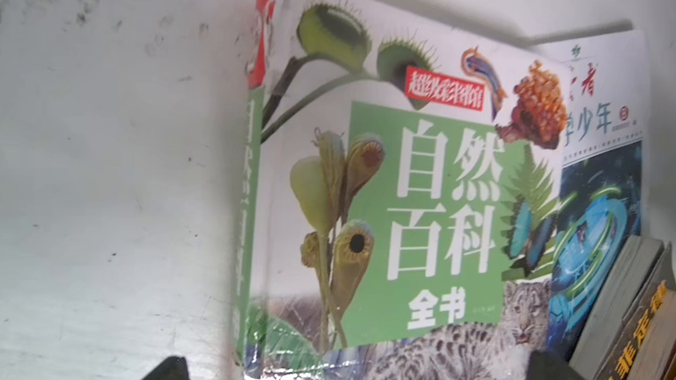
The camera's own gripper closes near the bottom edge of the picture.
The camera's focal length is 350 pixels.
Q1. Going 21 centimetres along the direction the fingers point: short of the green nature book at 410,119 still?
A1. No.

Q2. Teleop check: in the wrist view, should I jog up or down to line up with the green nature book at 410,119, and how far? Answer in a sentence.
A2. The TCP, moving up or down in the tool frame to center on the green nature book at 410,119, needs to go 3.8 centimetres up.

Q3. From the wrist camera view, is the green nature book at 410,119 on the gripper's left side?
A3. No.

